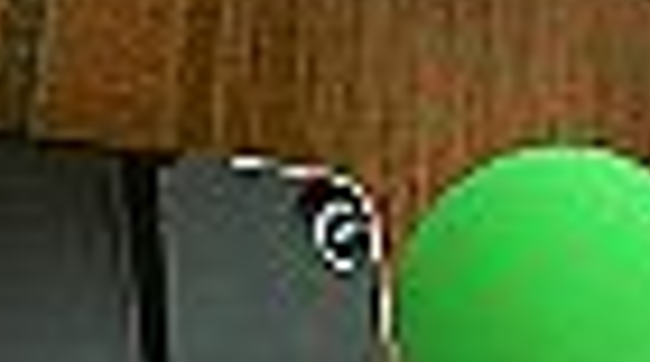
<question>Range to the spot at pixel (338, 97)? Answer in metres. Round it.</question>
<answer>1.15 metres</answer>
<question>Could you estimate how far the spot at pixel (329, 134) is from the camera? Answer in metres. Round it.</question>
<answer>1.13 metres</answer>
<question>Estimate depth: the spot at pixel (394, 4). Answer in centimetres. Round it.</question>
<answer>125 centimetres</answer>
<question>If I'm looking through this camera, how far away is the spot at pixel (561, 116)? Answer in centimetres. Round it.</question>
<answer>154 centimetres</answer>
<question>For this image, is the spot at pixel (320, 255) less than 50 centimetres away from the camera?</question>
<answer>no</answer>
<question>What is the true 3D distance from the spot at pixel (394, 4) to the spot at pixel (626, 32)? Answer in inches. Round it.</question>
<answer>28 inches</answer>
